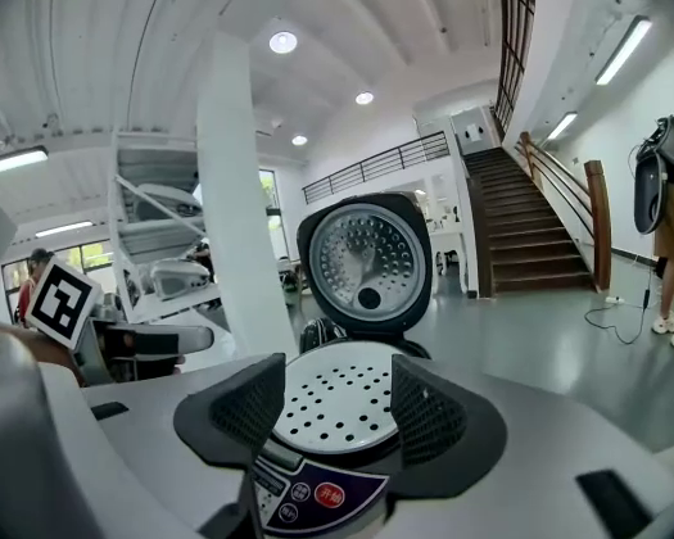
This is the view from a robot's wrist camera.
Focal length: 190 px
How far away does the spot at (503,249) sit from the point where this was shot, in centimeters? about 205.5 cm
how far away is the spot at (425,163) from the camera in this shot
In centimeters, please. about 466.5 cm
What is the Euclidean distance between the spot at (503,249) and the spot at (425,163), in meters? about 3.735 m
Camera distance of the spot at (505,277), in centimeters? about 184.2 cm
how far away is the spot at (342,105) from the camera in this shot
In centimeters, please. about 514.8 cm
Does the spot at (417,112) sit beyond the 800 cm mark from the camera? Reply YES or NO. NO
